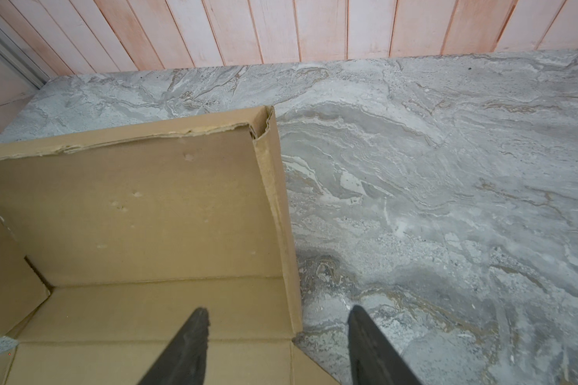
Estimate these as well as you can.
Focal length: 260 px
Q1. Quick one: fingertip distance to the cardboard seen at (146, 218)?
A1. 17.2 centimetres

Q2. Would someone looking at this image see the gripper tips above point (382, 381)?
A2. yes

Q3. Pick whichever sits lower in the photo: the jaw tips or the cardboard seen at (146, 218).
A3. the jaw tips

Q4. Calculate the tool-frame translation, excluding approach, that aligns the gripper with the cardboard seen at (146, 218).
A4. 11.0 centimetres left, then 4.8 centimetres down

